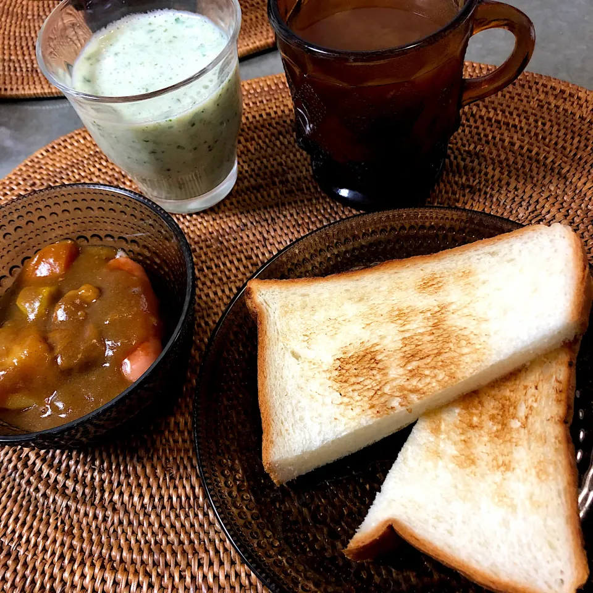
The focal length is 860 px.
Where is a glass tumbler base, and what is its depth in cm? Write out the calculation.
Position in the image: (200, 199)
Edge pixels: (165, 209), (236, 180)
Apparent span = √((236 - 165)² + (209 - 180)²) = 77 px
Real span ≈ 4.3 cm
Distance = focal length × real span / apparent span = 860 × 4.3 / 77 = 48.0 cm
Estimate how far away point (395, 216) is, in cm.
41.5
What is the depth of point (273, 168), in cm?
49.5
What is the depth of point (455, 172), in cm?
46.6
